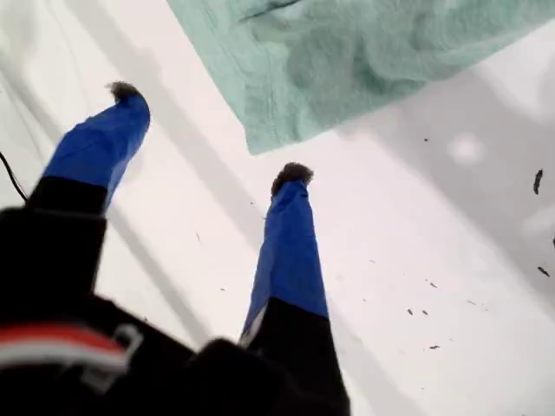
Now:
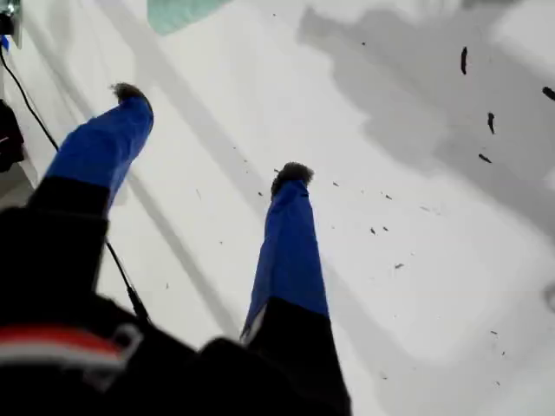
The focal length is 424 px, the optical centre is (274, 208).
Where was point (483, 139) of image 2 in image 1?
[545, 255]
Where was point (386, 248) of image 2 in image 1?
[422, 328]
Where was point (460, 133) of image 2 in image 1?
[523, 246]
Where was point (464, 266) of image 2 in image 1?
[504, 355]
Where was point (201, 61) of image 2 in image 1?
[224, 122]
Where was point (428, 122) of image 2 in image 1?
[490, 230]
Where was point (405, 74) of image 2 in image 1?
[472, 185]
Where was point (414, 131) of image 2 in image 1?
[473, 235]
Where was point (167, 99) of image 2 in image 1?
[172, 148]
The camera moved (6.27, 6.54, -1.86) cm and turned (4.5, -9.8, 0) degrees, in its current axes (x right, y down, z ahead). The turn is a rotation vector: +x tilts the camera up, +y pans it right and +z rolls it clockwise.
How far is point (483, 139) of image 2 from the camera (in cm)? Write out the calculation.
In image 1: (545, 255)
Lens distortion: small
With the camera's turn undone = (545, 255) rotated by (-4.5, 9.8, 0) degrees = (666, 298)
Disparity in x = 666 - 483 = 183 px
Pixels from centre = 666 - 274 = 392 px
Depth = (focal length * move right - pixels from centre * move ahead) / disparity = (424 * 6.27 - 392 * (-1.86)) / 183 = (2658.48 - (-729.12)) / 183 = 3387.6 / 183 = 18.5 cm
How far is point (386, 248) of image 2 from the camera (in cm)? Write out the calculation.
In image 1: (422, 328)
Lens distortion: small
With the camera's turn undone = (422, 328) rotated by (-4.5, 9.8, 0) degrees = (515, 376)
Disparity in x = 515 - 386 = 129 px
Pixels from centre = 515 - 274 = 241 px
Depth = (focal length * move right - pixels from centre * move ahead) / disparity = (424 * 6.27 - 241 * (-1.86)) / 129 = (2658.48 - (-448.26)) / 129 = 3106.74 / 129 = 24.1 cm
